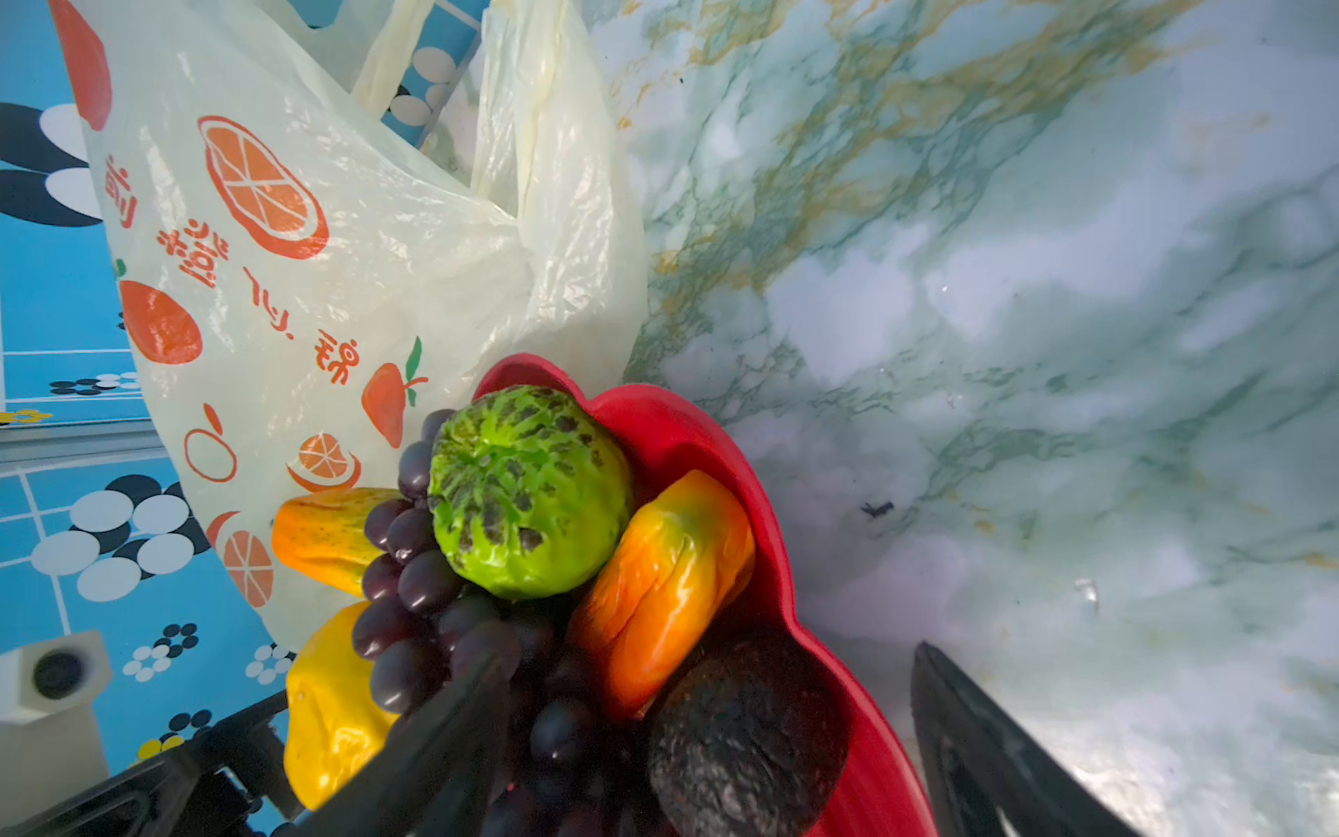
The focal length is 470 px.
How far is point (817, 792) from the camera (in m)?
0.120
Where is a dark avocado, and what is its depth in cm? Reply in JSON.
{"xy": [746, 742], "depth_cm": 12.0}
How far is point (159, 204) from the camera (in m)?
0.226
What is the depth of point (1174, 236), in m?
0.103
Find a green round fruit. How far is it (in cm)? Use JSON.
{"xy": [532, 475], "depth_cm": 14.1}
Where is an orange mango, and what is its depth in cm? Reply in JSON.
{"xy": [676, 570], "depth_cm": 13.5}
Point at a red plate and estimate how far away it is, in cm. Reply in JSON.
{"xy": [671, 437], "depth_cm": 14.4}
